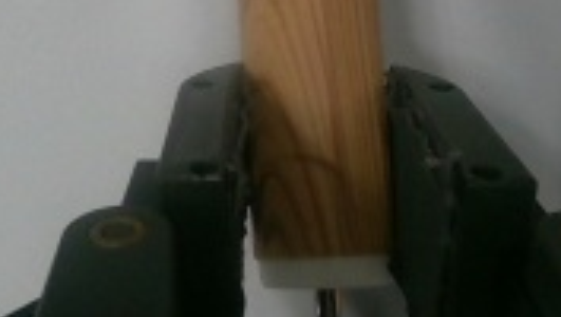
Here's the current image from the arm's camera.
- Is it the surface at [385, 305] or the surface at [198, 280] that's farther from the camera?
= surface at [385, 305]
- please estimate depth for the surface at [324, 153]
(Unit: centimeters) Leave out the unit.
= 9.2
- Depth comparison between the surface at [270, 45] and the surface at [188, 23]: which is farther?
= surface at [188, 23]
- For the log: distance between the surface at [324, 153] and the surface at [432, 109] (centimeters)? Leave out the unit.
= 1.5
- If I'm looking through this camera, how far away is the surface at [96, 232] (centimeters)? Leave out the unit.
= 7.2
